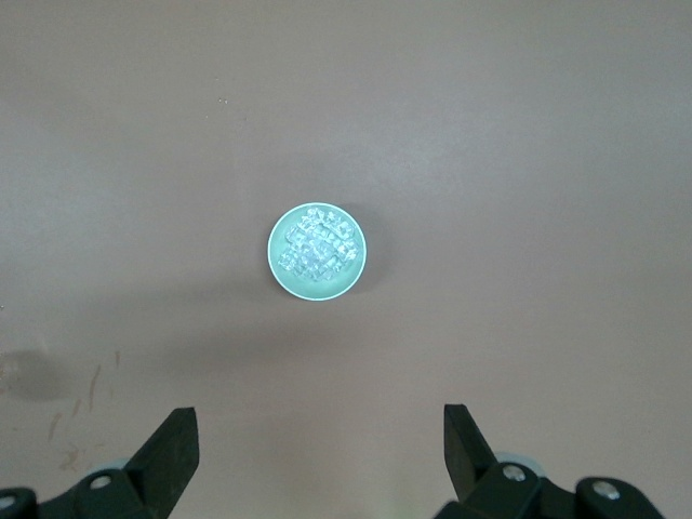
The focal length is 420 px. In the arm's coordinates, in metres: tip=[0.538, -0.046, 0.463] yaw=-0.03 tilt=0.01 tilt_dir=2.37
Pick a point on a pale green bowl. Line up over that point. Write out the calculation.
Pale green bowl: at (306, 289)
Spot straight below the gripper: (340, 269)
Gap right in the picture ≈ -0.048 m
Gap up in the picture ≈ -0.026 m
Picture right, in the arm's axes = (cos(yaw), sin(yaw)) = (cos(-0.03), sin(-0.03)) = (1.000, -0.030)
Picture up, in the arm's axes = (-sin(yaw), cos(yaw)) = (0.030, 1.000)
Move = gap right × picture right + gap up × picture up = -0.048 × (1.000, -0.030) + (-0.026) × (0.030, 1.000) = (-0.049, -0.025) m
Goal = tip + move = (0.538, -0.046) + (-0.049, -0.025) = (0.489, -0.071) m
Distance to move = √((-0.049)² + (-0.025)²) = 0.055 m
Lined up to begin with (within 0.02 m)? 0.055 ≥ 0.02, so no
